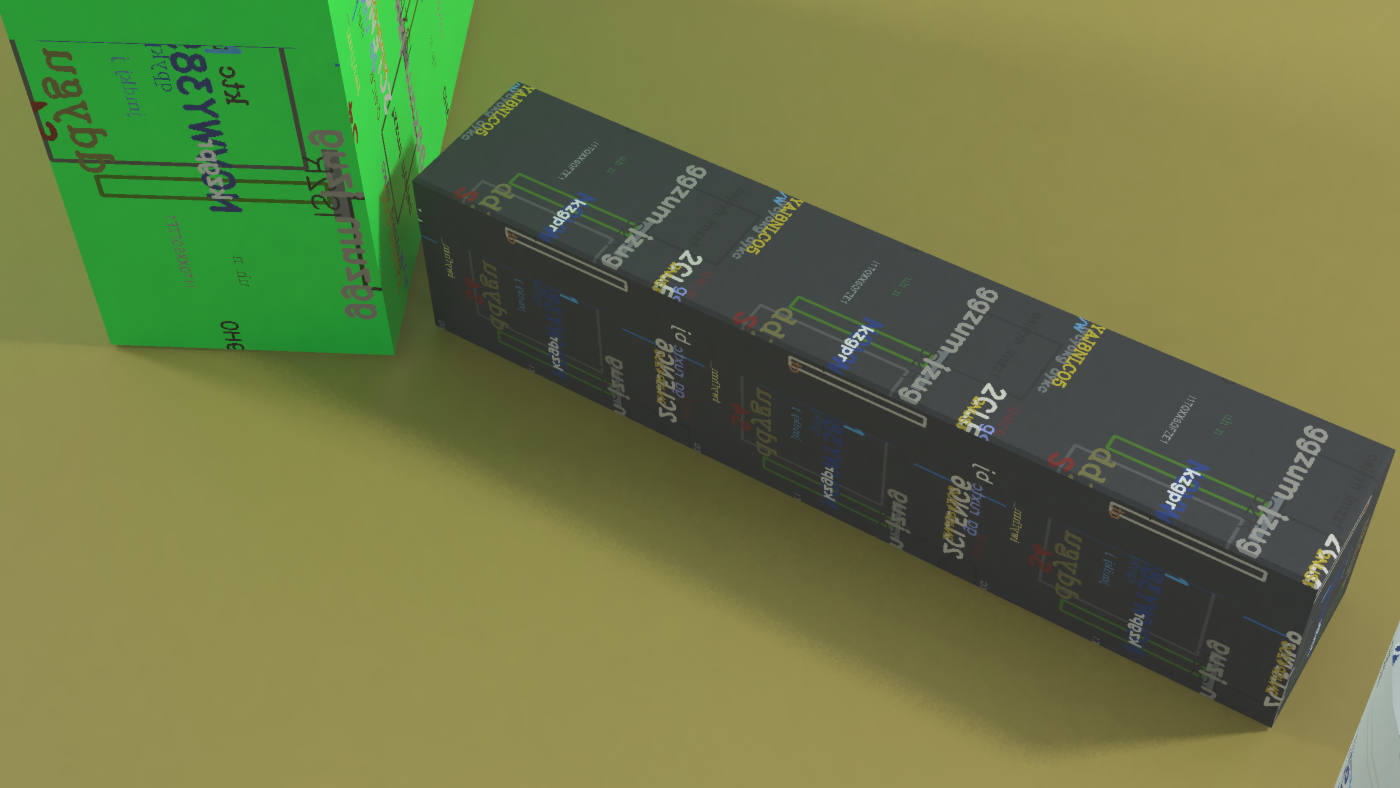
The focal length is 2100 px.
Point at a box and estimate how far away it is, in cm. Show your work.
Location: (905, 395)
Edge pixels: (820, 510), (938, 258)
Size in the image = √((938 - 820)² + (510 - 258)²) = 278 px
True size ≈ 5.6 cm
Depth = focal length × true size / size in the image = 2100 × 5.6 / 278 = 42.3 cm
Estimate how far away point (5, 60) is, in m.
0.53
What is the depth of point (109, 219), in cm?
43.2
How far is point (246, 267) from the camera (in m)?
0.44
